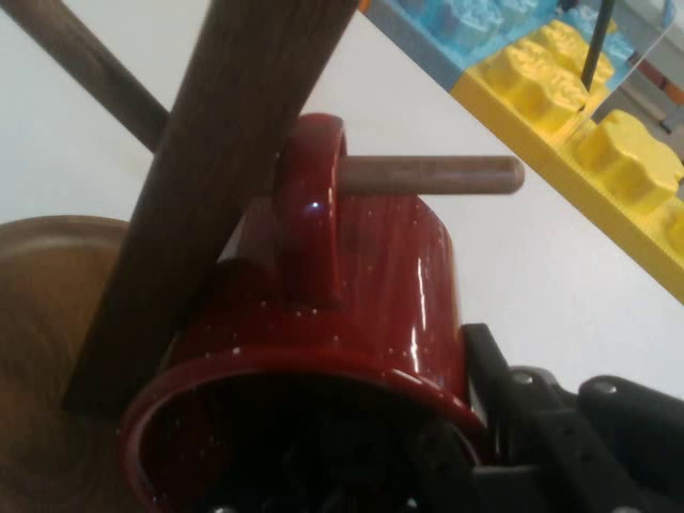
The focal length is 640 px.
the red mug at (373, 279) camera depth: 15.4 centimetres
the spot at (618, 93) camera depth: 262.4 centimetres
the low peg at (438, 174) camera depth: 15.6 centimetres
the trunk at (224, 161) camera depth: 14.0 centimetres
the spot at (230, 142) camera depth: 13.6 centimetres
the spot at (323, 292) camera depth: 14.3 centimetres
